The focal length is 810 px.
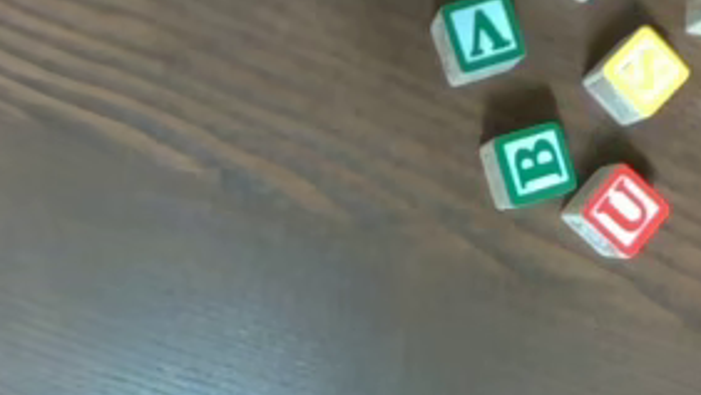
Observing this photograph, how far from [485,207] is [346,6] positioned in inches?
4.30

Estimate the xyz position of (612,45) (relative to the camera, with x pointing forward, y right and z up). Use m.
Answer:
(0.365, 0.123, 0.072)

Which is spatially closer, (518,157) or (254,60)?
(518,157)

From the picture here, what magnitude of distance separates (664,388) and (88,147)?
27.6 cm

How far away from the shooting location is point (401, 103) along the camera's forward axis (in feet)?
1.19

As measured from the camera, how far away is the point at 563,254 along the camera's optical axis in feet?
1.18

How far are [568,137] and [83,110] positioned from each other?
210mm

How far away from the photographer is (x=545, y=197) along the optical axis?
0.33 metres

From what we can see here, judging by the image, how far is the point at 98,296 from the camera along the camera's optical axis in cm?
35.5

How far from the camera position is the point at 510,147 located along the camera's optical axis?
0.33 meters

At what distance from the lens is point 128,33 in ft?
1.18

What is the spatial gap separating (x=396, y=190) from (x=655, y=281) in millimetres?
128

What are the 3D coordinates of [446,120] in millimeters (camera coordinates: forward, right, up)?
(361, 44, 35)

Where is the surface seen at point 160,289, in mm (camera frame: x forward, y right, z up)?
(355, -77, -38)

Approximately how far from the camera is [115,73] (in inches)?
14.13

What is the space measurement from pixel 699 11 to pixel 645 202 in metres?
0.10

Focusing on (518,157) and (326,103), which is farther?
(326,103)

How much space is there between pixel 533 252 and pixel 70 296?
0.20 m

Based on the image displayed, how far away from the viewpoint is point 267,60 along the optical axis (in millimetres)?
361

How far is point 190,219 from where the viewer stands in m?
0.36

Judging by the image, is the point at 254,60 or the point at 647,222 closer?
the point at 647,222
